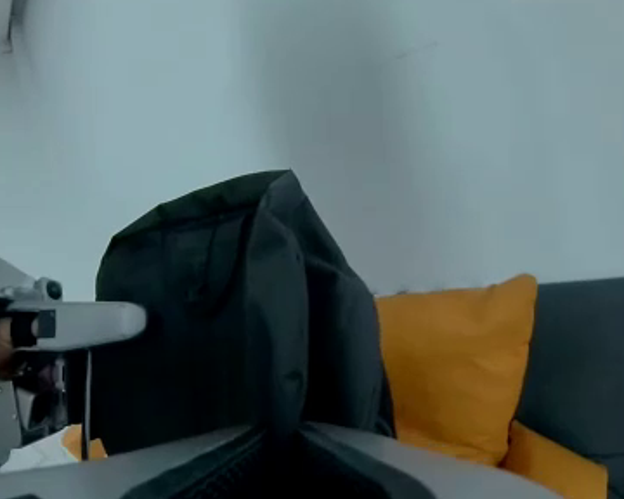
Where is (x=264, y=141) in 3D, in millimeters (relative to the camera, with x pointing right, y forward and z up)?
(-89, 486, 210)

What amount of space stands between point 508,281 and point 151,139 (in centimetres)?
82.9

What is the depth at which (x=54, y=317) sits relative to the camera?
0.11 metres

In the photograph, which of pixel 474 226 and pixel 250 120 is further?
pixel 250 120

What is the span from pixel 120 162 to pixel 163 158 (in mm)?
260

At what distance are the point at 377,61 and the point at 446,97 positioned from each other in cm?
11.0

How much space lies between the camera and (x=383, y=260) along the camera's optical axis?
18.47 inches

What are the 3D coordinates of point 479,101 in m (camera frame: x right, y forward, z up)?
(0.220, 0.300, 0.199)

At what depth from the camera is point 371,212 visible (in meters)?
0.45

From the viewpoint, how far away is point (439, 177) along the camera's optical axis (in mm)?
368

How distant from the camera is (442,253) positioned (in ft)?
1.34

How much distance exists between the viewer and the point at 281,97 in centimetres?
43.4

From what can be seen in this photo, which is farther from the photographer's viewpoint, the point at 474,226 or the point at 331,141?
the point at 331,141

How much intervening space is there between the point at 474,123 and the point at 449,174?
0.08 meters

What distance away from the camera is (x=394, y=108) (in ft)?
1.18

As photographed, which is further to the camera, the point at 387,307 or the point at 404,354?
the point at 387,307

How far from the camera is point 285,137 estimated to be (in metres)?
0.46

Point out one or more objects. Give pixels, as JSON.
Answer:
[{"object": "backpack", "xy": [227, 304]}]
